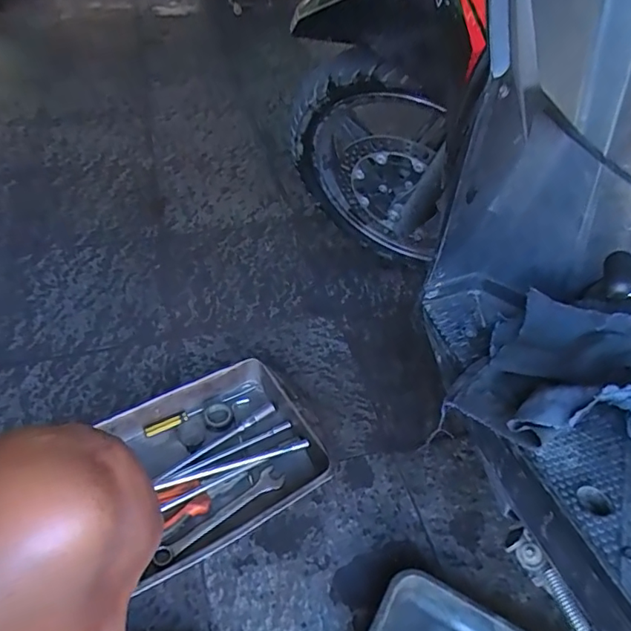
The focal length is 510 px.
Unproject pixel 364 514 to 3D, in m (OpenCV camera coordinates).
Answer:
(0.069, 0.276, 0.715)

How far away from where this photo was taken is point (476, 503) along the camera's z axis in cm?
73.5

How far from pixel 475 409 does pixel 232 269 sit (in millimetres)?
670

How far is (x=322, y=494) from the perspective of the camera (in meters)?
0.726

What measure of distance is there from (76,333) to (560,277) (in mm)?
774

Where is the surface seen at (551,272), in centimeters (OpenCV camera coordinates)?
(26.3, -4.8, 57.5)

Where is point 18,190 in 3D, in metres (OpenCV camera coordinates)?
(-0.698, -0.294, 1.212)

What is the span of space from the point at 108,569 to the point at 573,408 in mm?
358

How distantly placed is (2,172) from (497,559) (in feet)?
4.307

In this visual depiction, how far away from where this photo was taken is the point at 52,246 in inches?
42.12

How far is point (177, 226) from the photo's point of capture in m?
1.135

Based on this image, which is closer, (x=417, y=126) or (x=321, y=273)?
(x=417, y=126)

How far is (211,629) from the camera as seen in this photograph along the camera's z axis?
60.8 cm

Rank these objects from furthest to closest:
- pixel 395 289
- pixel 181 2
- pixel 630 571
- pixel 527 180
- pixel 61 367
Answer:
pixel 181 2 > pixel 395 289 > pixel 61 367 > pixel 527 180 > pixel 630 571

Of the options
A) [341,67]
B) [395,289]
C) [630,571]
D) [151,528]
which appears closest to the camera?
[151,528]

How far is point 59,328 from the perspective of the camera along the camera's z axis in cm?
91.1

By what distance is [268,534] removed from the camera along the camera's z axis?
687 mm

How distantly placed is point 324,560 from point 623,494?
0.389m

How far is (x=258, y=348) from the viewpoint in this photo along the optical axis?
35.81 inches

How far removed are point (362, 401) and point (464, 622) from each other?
0.335 metres

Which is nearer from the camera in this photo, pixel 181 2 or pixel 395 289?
pixel 395 289

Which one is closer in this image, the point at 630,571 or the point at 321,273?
the point at 630,571

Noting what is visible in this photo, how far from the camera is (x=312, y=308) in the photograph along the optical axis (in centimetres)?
98.5
